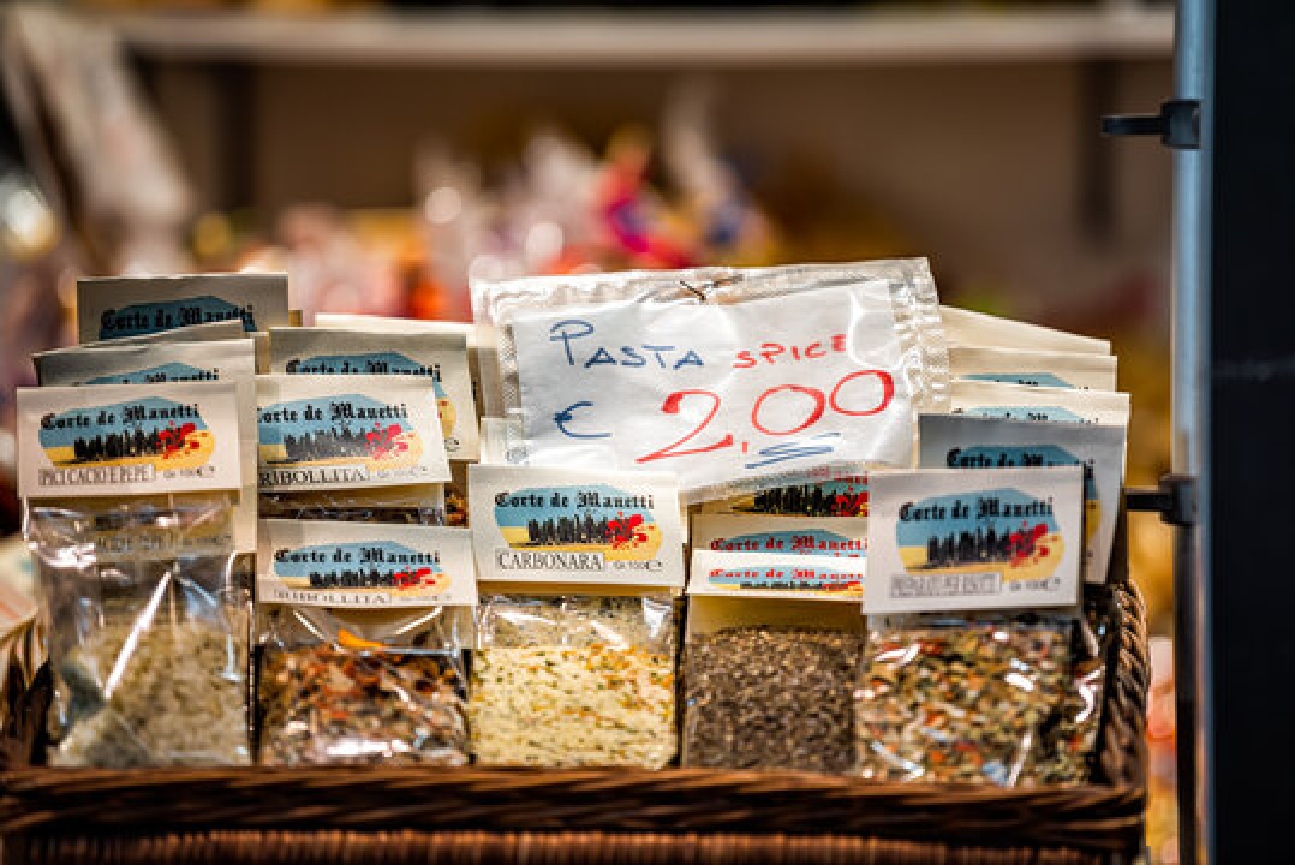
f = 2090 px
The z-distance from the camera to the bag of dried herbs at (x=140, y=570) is 0.90 m.
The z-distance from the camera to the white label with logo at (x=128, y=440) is 0.90 m.
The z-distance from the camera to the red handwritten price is 0.97 m.
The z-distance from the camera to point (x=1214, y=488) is 0.85 m.
